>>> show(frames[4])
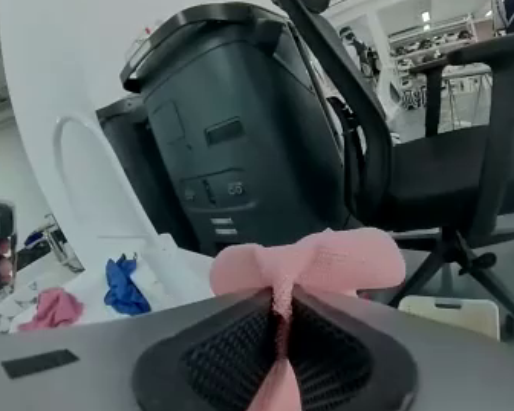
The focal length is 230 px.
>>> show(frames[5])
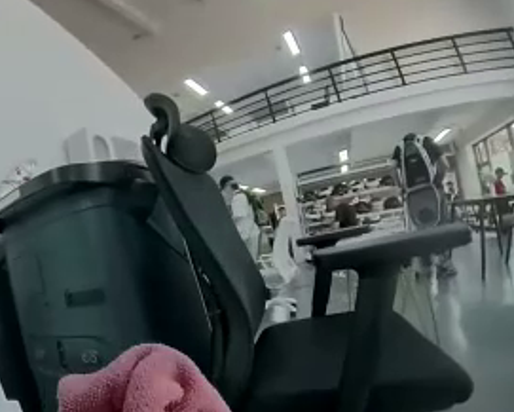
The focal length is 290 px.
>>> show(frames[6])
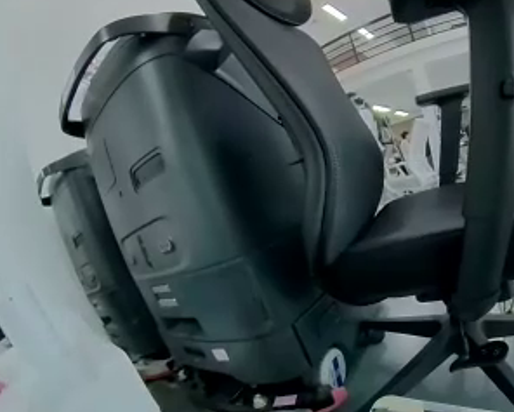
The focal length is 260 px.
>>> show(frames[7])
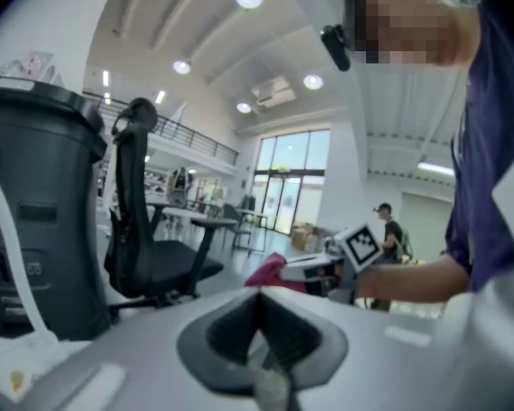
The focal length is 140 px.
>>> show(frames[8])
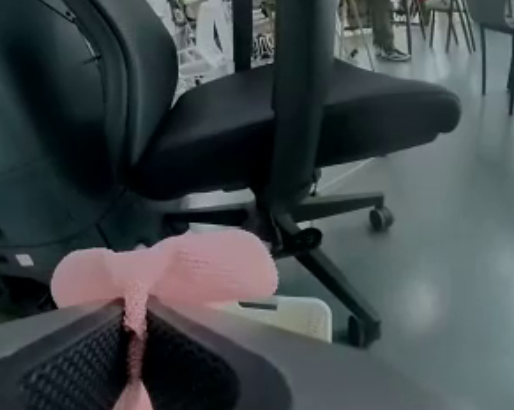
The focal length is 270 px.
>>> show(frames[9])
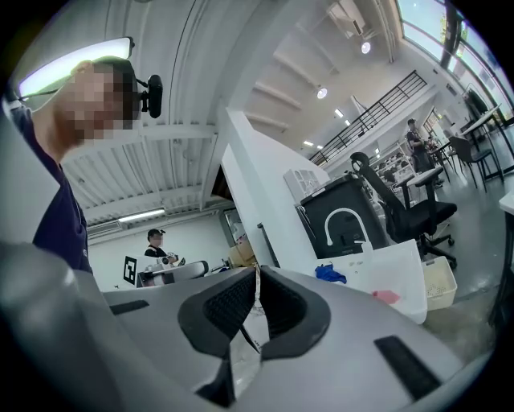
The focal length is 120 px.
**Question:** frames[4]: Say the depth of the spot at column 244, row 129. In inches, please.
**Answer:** approximately 22.3 in

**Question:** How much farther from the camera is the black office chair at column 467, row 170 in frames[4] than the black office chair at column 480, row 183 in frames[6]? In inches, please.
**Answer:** 7.7 in

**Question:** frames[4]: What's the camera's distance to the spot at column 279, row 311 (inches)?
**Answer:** approximately 4.1 in

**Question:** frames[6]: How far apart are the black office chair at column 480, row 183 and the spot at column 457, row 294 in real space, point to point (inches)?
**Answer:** approximately 5.2 in

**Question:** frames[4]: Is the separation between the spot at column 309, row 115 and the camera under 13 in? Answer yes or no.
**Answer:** no

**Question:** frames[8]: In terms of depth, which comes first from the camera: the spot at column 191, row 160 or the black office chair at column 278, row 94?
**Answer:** the black office chair at column 278, row 94

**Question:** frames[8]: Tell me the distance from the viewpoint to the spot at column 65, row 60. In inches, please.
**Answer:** approximately 16.5 in

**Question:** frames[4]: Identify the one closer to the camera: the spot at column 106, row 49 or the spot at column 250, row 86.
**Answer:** the spot at column 250, row 86

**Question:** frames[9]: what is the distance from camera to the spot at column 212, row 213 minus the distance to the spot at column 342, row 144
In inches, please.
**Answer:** approximately -28.4 in

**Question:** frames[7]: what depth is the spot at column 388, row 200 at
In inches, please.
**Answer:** approximately 122.0 in

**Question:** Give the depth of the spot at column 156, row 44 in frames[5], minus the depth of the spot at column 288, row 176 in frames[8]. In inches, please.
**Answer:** 188.9 in

